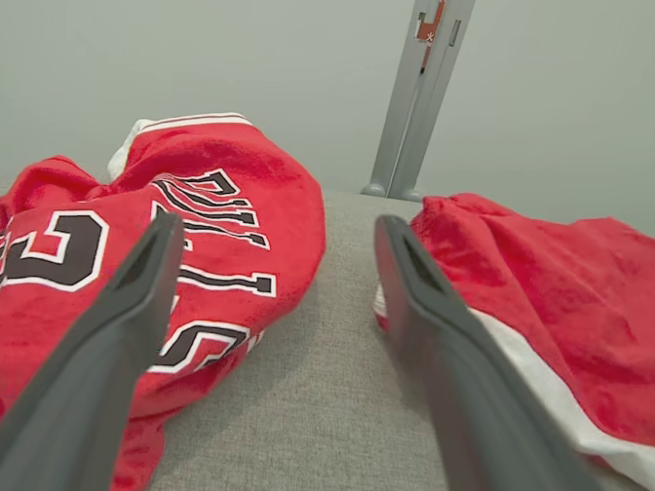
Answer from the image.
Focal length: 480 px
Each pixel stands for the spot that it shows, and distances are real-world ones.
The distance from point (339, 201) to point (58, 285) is 11.4 inches.
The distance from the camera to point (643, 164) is 30.6 inches.
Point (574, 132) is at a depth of 29.4 inches.
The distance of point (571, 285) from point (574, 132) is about 22.7 inches.
